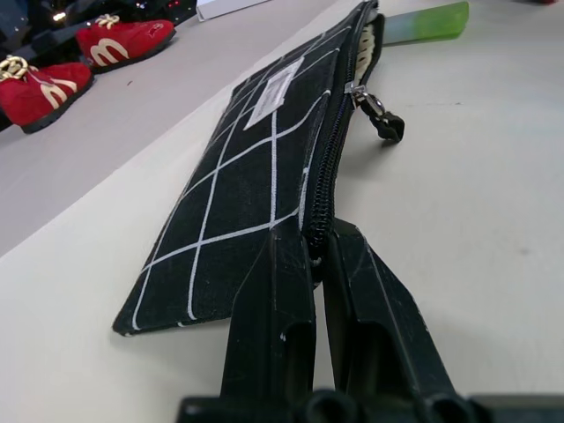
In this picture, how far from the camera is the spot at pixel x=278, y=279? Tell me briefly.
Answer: I'd say 2.7 in.
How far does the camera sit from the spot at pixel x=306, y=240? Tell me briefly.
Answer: Close to 3.4 in.
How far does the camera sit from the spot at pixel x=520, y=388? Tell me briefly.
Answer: That's 4.0 in.
